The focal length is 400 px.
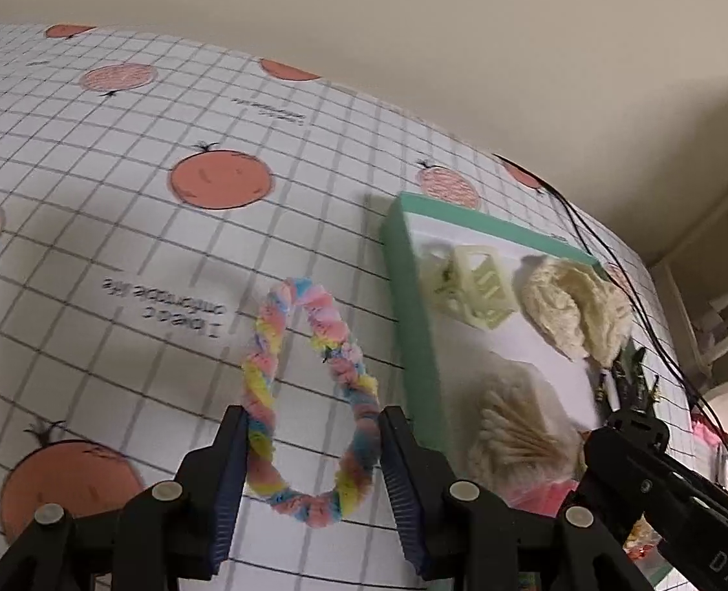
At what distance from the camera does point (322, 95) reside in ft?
1.188

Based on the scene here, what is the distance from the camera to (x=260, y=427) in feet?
0.377

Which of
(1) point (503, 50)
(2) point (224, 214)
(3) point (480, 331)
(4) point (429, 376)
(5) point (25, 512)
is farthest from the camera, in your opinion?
(1) point (503, 50)

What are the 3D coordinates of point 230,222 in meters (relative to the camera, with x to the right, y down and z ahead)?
(-0.080, -0.045, 0.228)

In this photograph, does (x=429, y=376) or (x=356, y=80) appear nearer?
(x=429, y=376)

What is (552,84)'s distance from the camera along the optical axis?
394 mm

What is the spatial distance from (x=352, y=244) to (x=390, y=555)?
7.27 inches

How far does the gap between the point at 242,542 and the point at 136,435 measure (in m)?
0.065

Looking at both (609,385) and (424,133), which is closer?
(609,385)

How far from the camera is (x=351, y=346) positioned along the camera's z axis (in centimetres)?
14.5

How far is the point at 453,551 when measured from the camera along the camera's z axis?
65mm

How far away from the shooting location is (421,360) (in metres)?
0.202

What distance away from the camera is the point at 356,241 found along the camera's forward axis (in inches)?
10.26

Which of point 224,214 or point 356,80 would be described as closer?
point 224,214

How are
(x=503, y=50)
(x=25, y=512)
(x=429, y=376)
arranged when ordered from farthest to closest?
(x=503, y=50)
(x=429, y=376)
(x=25, y=512)

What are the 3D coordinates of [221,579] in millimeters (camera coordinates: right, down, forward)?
(-54, 116, 124)

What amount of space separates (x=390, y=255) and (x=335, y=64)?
0.892 feet

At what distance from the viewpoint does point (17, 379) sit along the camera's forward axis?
127 millimetres

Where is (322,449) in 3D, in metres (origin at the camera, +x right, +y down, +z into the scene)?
(-0.018, 0.072, 0.175)

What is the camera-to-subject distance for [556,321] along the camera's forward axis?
0.268 meters

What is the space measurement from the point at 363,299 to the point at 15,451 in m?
0.203

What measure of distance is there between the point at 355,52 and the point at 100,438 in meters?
0.427

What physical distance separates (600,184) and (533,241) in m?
0.284
